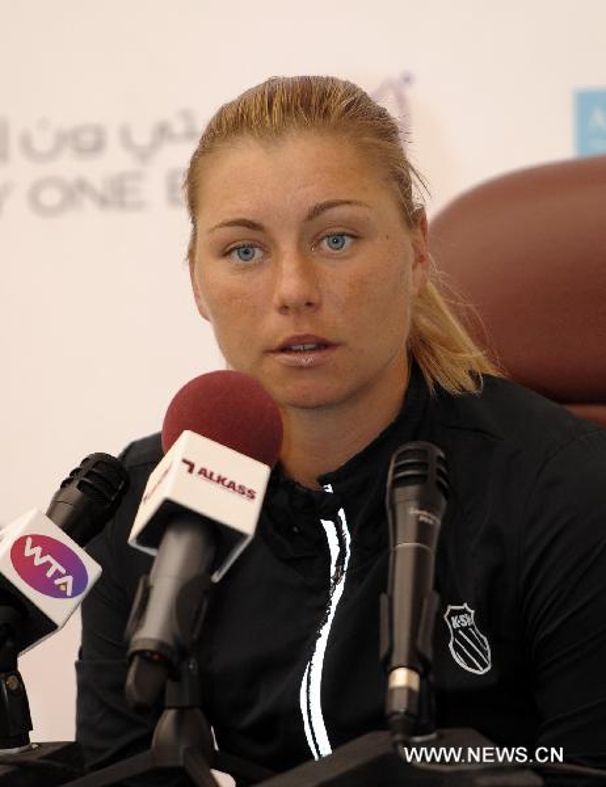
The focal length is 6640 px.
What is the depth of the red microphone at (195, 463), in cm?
357.1
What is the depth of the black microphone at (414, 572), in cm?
353.2
